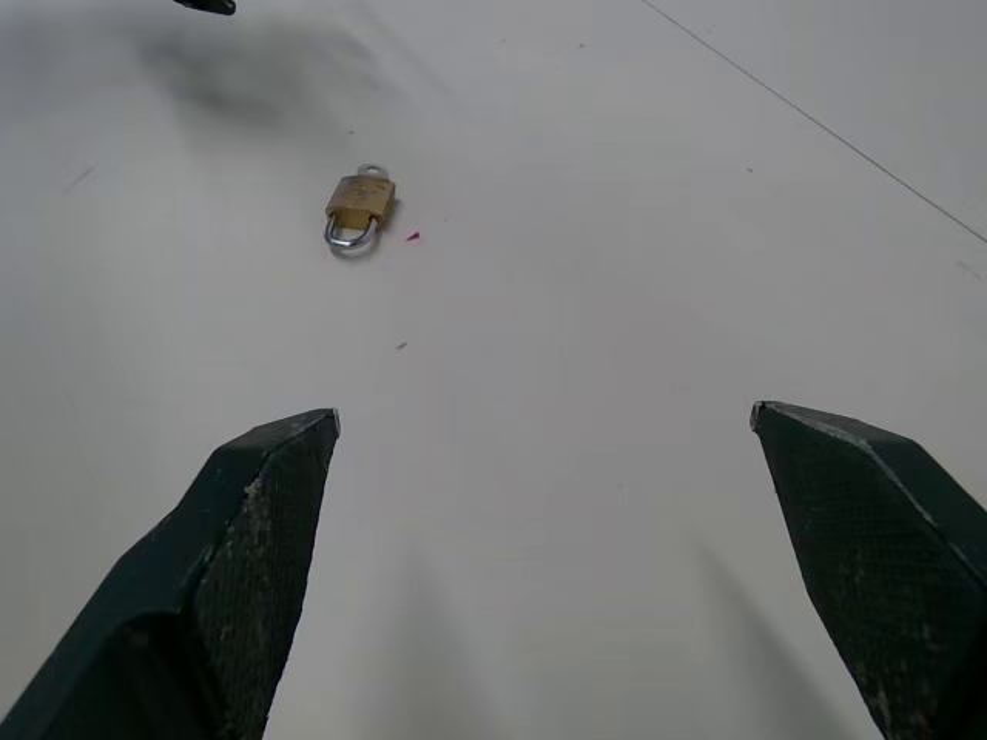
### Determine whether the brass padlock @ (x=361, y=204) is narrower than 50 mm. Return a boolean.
true

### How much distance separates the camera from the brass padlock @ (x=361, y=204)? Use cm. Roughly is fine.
24 cm

